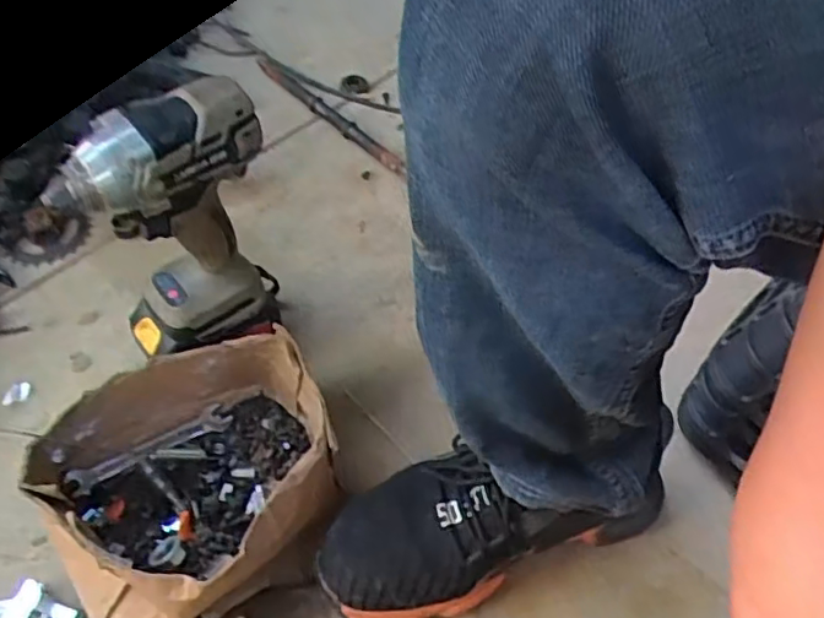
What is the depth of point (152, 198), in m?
0.508
